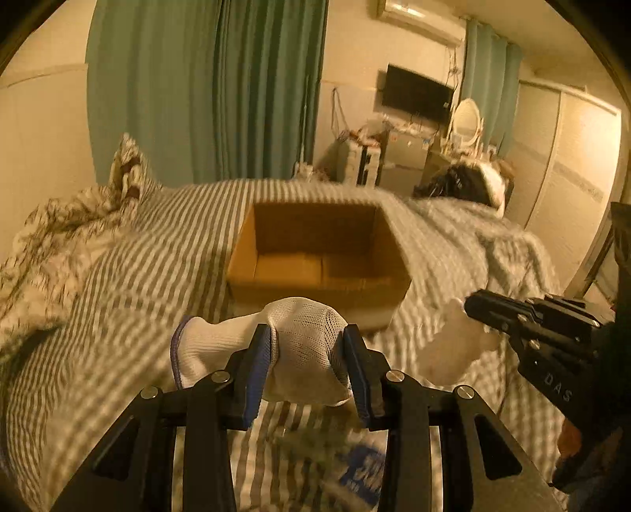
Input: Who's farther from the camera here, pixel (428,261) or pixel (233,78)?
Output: pixel (233,78)
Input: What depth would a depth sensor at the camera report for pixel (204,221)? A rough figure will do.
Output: 510 mm
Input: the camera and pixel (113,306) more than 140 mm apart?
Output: yes
